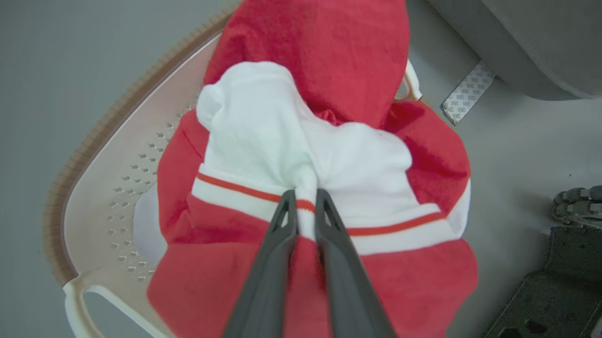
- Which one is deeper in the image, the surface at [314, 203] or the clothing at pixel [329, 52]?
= clothing at pixel [329, 52]
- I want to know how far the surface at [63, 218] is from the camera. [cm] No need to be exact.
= 17
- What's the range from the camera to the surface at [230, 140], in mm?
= 114
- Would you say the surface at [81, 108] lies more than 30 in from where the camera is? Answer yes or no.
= No.
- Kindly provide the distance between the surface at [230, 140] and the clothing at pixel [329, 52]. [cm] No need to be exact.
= 11
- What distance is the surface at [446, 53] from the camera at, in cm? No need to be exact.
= 38
